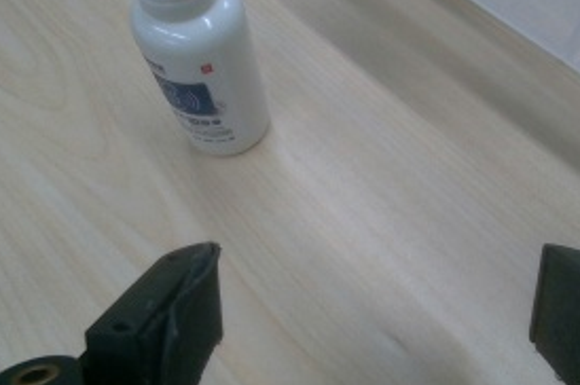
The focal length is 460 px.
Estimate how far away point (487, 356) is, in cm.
13.3
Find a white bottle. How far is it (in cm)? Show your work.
Pixel: (189, 20)
Endpoints: (154, 77), (253, 53)
Apparent span = sqrt((253 - 154)**2 + (77 - 53)**2) = 102 px
True span ~ 2.8 cm
Distance = focal length * true span / apparent span = 460 * 2.8 / 102 = 12.6 cm
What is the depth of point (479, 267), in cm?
14.3
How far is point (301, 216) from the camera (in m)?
0.152
